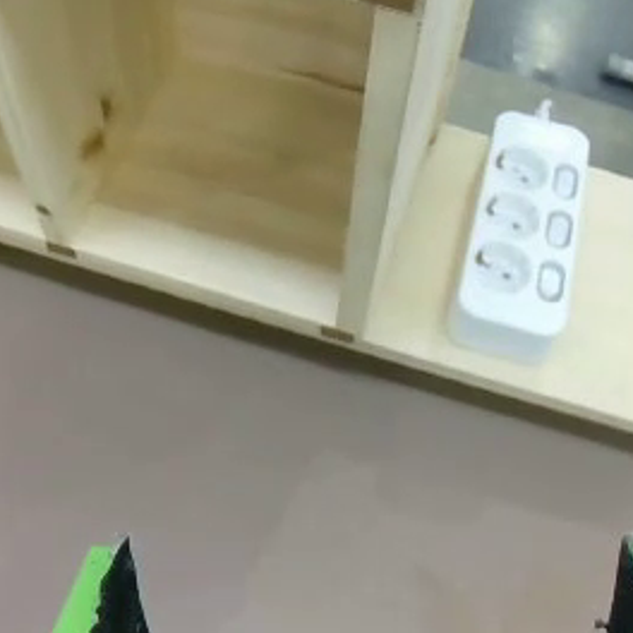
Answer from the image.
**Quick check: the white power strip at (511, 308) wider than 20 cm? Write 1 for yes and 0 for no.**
0

